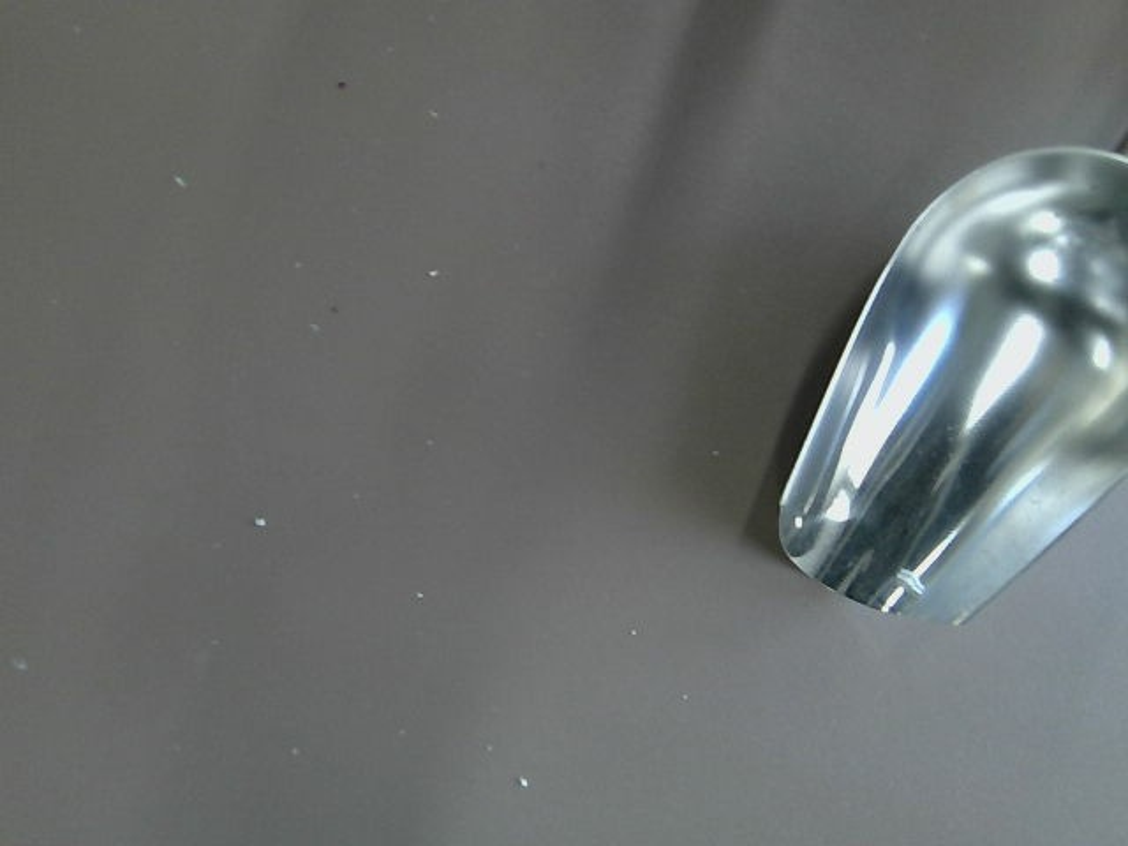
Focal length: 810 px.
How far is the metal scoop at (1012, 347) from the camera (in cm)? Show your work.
True span: about 14.7 cm
Endpoints: (899, 613), (1096, 153)
Span in pixels = sqrt((1096 - 899)^2 + (613 - 153)^2) = 500 px
Distance from the camera = focal length * true span / span in pixels = 810 * 14.7 / 500 = 23.8 cm
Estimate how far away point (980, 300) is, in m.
0.25
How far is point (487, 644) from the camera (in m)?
0.26
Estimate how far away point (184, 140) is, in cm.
25.9
